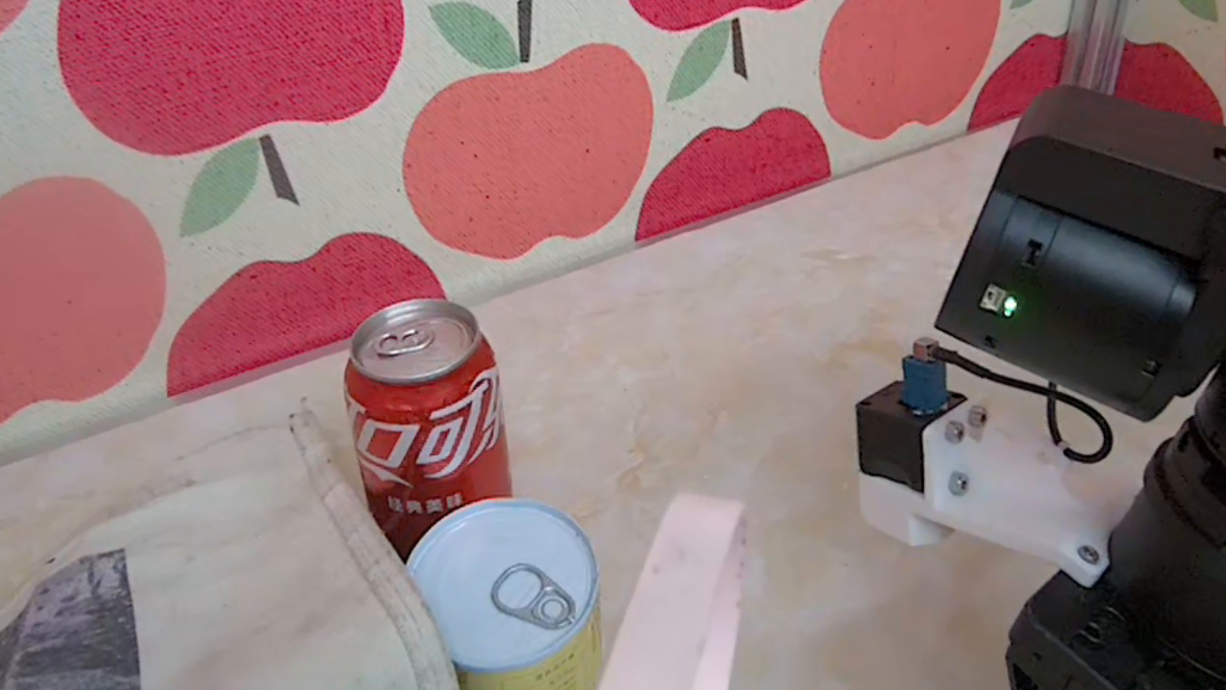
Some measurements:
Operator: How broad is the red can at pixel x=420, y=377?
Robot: Somewhere near 60 millimetres.
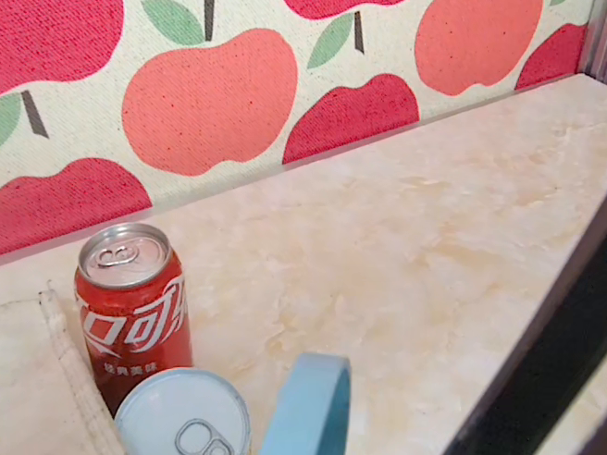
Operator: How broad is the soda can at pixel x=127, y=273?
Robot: Somewhere near 60 millimetres.
